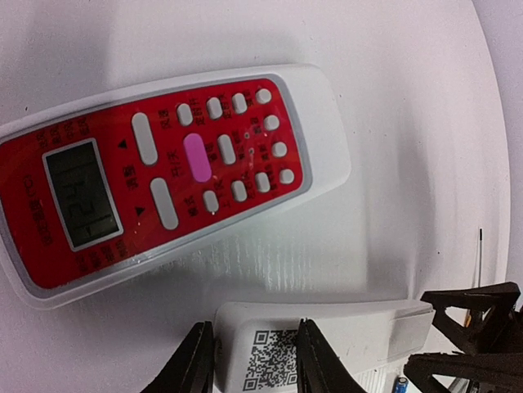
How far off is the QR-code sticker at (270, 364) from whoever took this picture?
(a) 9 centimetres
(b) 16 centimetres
(a) 9 centimetres
